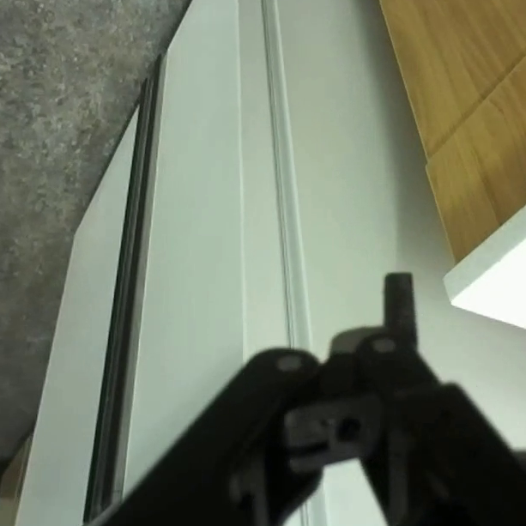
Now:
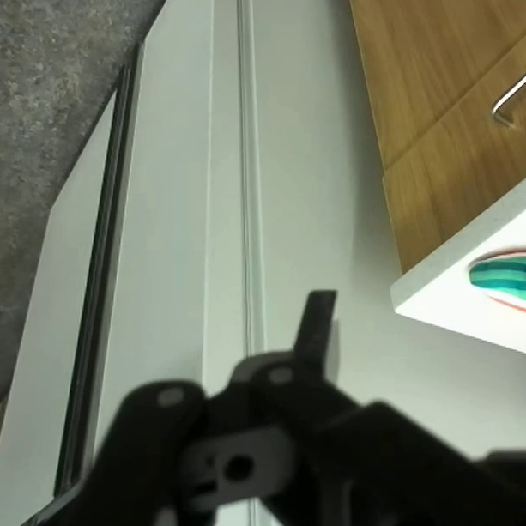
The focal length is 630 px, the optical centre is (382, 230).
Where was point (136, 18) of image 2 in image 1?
[157, 32]
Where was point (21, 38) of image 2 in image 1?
[42, 58]
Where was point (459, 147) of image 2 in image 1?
[512, 122]
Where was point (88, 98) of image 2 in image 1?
[111, 117]
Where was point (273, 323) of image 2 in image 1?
[317, 321]
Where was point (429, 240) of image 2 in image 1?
[484, 225]
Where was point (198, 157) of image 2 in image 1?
[228, 151]
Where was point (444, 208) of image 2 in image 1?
[499, 189]
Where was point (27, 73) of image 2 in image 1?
[50, 94]
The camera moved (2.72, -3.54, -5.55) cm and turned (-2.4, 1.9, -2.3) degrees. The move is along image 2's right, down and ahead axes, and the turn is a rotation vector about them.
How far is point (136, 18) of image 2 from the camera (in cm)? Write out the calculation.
Same point in image 1: (157, 32)
Lens distortion: small
Corrected for the turn = (157, 32) rotated by (2.4, -1.9, 2.3) degrees = (139, -10)
Parallax in y = -10 - 18 = -28 px
Pixels from centre = -10 - 230 = -240 px
Depth = (focal length × move down - pixels from centre × move ahead) / parallax = (630 × (-3.54) - (-240) × (-5.55)) / (-28) = (-2230.2 - 1332) / (-28) = -3562.2 / (-28) = 127.2 cm
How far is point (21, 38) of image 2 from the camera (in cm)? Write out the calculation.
Same point in image 1: (42, 58)
Lens distortion: small
Corrected for the turn = (42, 58) rotated by (2.4, -1.9, 2.3) degrees = (18, 11)
Parallax in y = 11 - 38 = -27 px
Pixels from centre = 11 - 230 = -219 px
Depth = (focal length × move down - pixels from centre × move ahead) / parallax = (630 × (-3.54) - (-219) × (-5.55)) / (-27) = (-2230.2 - 1215.45) / (-27) = -3445.65 / (-27) = 127.6 cm
